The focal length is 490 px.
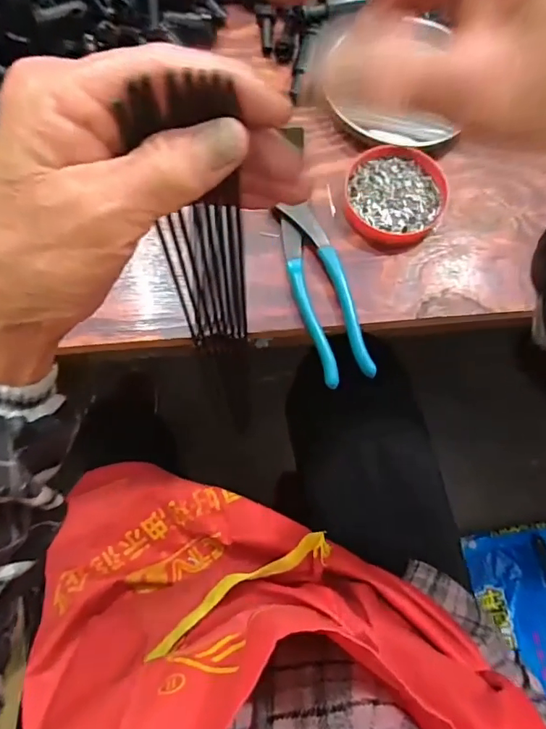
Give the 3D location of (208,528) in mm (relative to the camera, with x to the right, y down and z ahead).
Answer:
(-63, 162, 485)

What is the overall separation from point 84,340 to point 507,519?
3.749 ft

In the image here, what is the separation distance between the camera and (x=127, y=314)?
0.381m

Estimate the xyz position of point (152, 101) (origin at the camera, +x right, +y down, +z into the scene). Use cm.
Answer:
(-4.0, -8.8, 16.4)

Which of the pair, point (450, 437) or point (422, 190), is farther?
point (450, 437)

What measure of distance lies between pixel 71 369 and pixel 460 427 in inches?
36.88

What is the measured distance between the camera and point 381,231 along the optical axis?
38.6cm

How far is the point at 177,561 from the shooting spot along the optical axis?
1.643 feet

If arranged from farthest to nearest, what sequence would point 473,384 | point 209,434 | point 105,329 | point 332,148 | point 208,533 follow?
point 473,384, point 209,434, point 208,533, point 332,148, point 105,329

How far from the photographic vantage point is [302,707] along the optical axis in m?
0.205

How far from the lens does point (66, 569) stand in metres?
0.489

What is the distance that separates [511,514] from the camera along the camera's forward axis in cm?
117.0

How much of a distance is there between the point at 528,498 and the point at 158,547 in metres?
0.959

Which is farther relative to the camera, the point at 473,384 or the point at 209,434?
the point at 473,384

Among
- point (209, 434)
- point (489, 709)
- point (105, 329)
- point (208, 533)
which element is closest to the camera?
point (489, 709)

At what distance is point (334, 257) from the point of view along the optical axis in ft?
1.220

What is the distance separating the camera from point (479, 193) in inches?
16.08

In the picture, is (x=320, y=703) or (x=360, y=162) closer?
(x=320, y=703)

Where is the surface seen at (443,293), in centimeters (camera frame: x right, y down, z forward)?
(13.1, -5.5, 37.7)

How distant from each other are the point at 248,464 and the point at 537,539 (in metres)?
0.727

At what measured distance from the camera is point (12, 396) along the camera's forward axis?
20.3 cm

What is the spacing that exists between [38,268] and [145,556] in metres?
0.413

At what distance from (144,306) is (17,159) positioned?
228 millimetres
